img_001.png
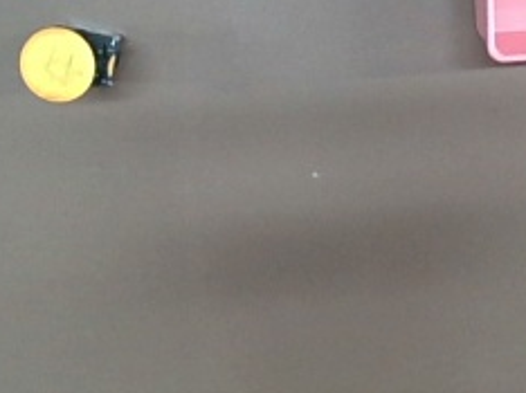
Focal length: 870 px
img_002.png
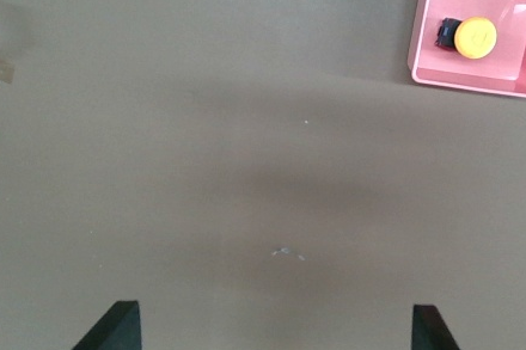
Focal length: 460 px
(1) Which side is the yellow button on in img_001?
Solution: left
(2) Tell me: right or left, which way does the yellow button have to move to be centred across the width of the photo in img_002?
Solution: left
